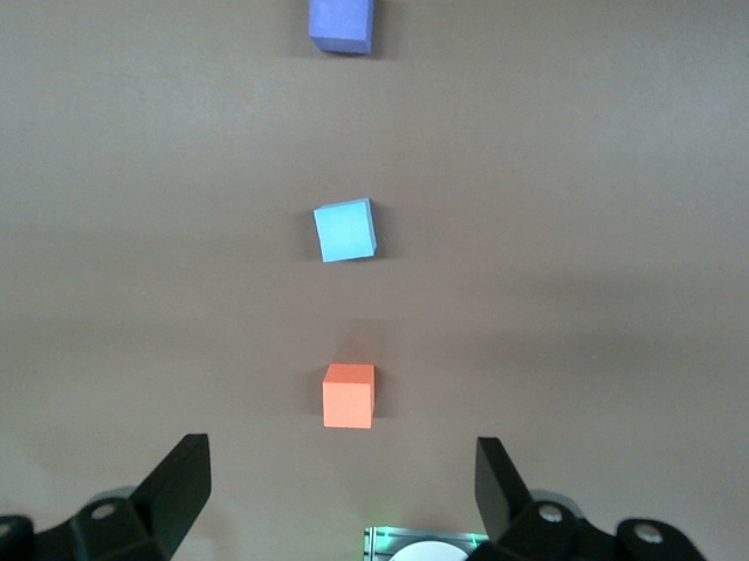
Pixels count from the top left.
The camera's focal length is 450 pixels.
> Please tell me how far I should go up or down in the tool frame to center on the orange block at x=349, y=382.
down by 114 mm
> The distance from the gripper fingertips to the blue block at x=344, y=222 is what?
about 383 mm
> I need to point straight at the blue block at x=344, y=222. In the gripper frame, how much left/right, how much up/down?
left by 23 mm; up by 86 mm
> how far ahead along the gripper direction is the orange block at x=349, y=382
about 399 mm
